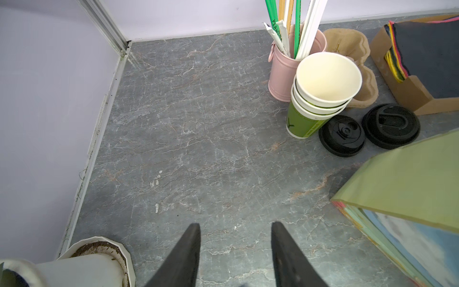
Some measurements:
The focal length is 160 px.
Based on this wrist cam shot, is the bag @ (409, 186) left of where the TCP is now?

no

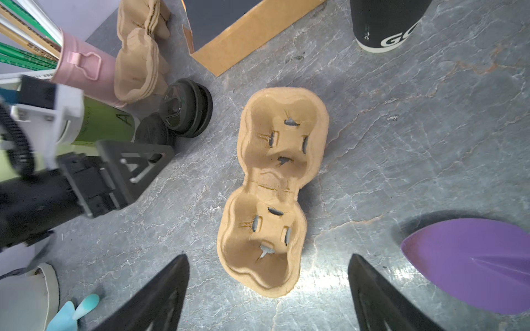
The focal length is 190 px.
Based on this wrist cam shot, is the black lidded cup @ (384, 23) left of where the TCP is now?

no

